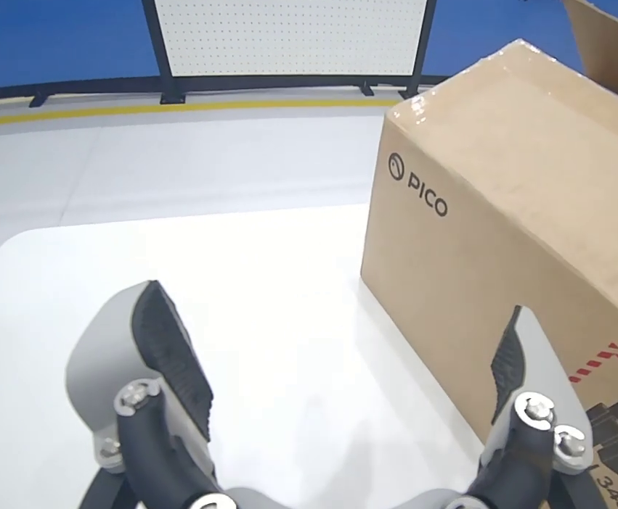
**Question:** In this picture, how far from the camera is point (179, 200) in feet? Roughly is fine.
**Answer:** Around 5 feet.

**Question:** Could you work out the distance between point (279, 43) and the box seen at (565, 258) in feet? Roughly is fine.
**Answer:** They're about 8 feet apart.

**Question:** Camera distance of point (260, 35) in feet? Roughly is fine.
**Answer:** Its depth is about 7 feet.

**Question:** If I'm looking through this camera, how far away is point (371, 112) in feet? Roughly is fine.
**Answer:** Maybe 7 feet.

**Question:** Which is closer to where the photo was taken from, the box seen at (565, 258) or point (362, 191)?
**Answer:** It looks like the box seen at (565, 258) is nearer.

